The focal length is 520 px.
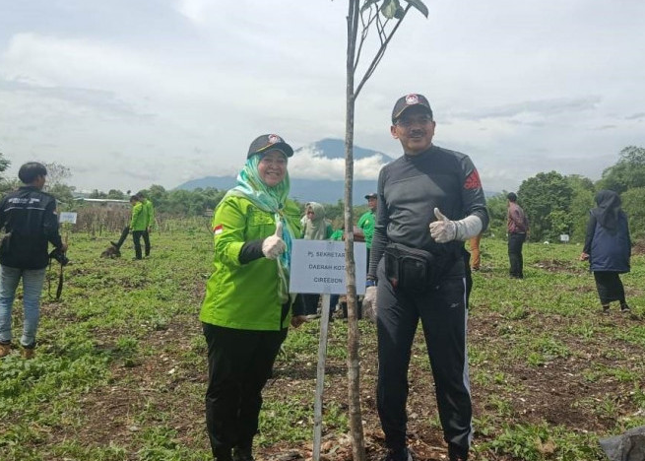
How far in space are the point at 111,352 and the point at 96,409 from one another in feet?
5.45

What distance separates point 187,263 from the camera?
568 inches

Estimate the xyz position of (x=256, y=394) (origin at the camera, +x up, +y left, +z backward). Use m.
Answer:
(-0.98, 0.39, -3.12)

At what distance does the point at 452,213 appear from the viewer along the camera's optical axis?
2.89 m

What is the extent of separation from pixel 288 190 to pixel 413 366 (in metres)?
3.08

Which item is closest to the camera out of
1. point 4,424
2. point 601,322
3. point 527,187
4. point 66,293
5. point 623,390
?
point 4,424

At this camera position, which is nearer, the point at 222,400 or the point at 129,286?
the point at 222,400

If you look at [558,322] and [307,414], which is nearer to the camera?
[307,414]

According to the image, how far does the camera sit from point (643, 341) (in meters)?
6.34

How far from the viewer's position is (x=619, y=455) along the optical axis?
9.33ft

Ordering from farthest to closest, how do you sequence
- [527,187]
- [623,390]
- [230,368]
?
[527,187]
[623,390]
[230,368]

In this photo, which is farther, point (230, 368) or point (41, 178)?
point (41, 178)

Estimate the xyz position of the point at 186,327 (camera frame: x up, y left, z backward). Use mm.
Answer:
(-1370, 1920, -7374)

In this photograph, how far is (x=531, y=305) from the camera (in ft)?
29.0

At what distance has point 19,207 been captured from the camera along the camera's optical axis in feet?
17.5

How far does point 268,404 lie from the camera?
4435mm

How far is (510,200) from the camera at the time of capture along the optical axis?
12261mm

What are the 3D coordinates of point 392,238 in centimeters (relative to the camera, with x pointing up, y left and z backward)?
(-5, -41, -301)

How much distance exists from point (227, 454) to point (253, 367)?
1.67ft

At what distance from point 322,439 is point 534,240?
34816 millimetres

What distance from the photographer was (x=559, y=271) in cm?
1445

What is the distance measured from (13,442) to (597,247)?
7.64 m

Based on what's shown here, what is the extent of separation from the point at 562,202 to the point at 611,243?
29.4m
